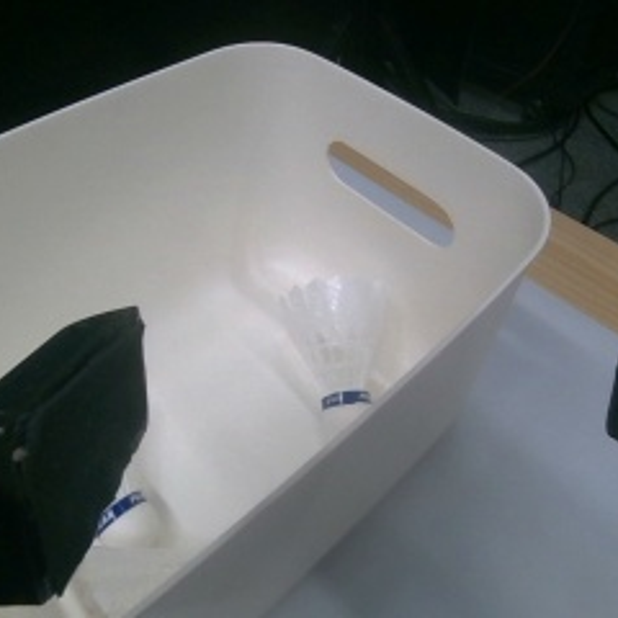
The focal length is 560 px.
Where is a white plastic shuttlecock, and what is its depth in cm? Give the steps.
Position in the image: (336, 307)
Edge pixels: (330, 279), (346, 402)
Size in the image = sqrt((346 - 330)^2 + (402 - 279)^2) = 124 px
Physical size: about 7.5 cm
Depth = focal length * physical size / size in the image = 560 * 7.5 / 124 = 33.9 cm
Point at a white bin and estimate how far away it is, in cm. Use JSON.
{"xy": [163, 202], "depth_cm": 30.2}
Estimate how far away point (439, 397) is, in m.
0.21
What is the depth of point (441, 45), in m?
1.35
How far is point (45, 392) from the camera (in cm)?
6.4
